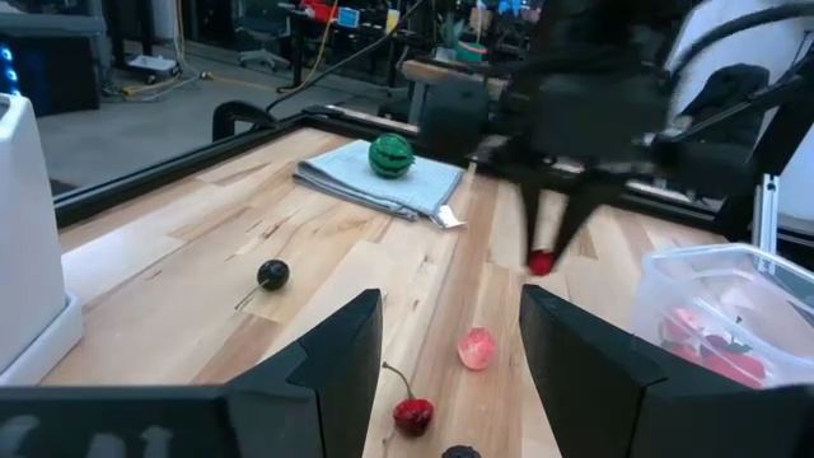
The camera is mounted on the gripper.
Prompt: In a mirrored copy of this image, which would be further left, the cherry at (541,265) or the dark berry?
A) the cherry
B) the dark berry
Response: A

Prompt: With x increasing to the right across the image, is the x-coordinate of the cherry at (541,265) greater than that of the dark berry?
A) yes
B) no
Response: A

